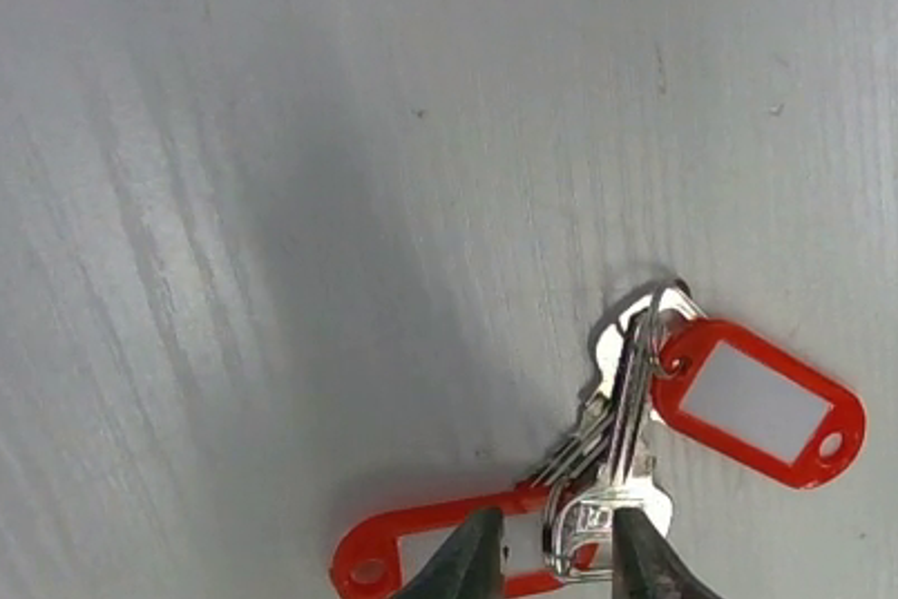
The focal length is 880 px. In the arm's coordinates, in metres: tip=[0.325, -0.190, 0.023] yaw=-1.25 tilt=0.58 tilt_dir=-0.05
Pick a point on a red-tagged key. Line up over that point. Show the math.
Red-tagged key: at (736, 390)
Going straight down, the gripper lands at: (542, 499)
Offset right in the image ~ 0.035 m
Offset up in the image ~ 0.018 m
Image right, in the arm's axes = (cos(yaw), sin(yaw)) = (cos(-1.25), sin(-1.25)) = (0.315, -0.949)
Image up, in the arm's axes = (-sin(yaw), cos(yaw)) = (0.949, 0.315)
Move = offset right * image right + offset up * image up = 0.035 * (0.315, -0.949) + 0.018 * (0.949, 0.315) = (0.028, -0.028) m
Target = tip + move = (0.325, -0.190) + (0.028, -0.028) = (0.353, -0.218) m
Distance to move = sqrt(0.028**2 + (-0.028)**2) = 0.040 m
Lined up before moving (within 0.02 m)? 0.040 >= 0.02, so no
